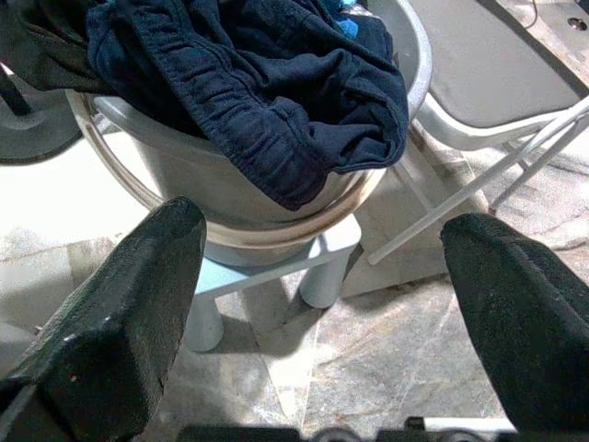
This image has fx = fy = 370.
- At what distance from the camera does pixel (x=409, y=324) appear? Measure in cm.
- 85.9 cm
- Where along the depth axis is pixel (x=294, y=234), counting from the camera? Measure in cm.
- 40.0 cm
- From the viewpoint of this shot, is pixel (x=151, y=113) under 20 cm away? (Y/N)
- N
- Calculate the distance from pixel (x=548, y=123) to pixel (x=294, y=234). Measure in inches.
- 20.8 in
